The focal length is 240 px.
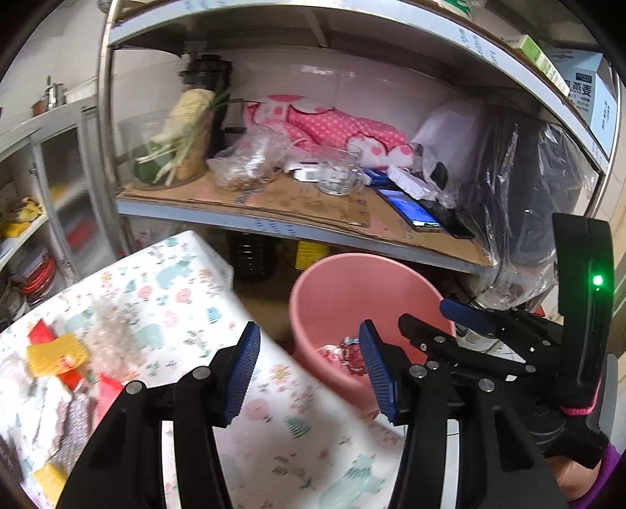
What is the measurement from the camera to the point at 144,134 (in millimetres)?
336

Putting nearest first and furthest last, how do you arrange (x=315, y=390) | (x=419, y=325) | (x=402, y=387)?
(x=402, y=387) → (x=419, y=325) → (x=315, y=390)

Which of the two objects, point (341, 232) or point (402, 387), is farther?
point (341, 232)

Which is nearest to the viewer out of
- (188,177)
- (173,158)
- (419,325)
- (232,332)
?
(419,325)

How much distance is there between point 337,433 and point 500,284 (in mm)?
456

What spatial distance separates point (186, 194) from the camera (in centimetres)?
40.0

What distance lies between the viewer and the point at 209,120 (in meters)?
0.41

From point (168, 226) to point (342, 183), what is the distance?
0.41 meters

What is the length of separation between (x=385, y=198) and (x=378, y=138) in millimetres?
203

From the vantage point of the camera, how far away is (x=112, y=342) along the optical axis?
174 mm

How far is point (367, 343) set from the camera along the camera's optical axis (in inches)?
4.20

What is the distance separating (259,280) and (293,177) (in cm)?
41.5

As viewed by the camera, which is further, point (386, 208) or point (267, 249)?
point (267, 249)

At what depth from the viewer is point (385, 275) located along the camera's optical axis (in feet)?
1.24

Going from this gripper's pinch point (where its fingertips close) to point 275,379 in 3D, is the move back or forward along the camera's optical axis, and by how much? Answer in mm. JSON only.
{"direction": "forward", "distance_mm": 84}

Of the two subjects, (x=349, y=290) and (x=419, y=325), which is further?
(x=349, y=290)

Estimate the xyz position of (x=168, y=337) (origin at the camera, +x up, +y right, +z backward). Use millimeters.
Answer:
(-81, -163, -231)

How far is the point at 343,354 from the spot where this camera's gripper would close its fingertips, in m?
0.36

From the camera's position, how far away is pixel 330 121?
525mm

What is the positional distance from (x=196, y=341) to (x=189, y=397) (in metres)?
0.20

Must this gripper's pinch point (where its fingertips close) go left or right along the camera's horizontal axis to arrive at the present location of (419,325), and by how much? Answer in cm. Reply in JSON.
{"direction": "right", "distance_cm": 7.8}

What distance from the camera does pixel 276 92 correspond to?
1.826 ft

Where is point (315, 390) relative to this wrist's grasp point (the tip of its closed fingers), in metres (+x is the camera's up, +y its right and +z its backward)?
(-0.084, 0.004, -0.078)

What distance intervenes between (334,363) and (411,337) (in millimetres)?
315

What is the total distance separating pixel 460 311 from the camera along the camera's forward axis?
0.17 metres

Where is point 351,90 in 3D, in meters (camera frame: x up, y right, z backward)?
(0.495, 0.113, -0.540)

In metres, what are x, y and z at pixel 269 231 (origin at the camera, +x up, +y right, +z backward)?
(0.061, -0.074, -0.423)
